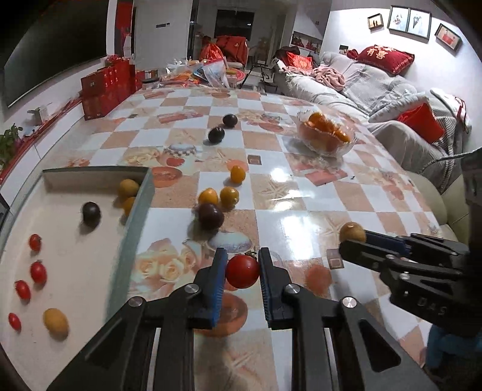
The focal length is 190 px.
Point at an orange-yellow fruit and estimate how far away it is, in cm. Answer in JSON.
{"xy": [208, 196], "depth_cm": 19.0}
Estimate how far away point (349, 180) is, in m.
0.281
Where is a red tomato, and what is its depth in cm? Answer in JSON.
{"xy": [243, 268], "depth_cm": 10.6}
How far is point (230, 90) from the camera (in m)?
0.477
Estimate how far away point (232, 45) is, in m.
1.860
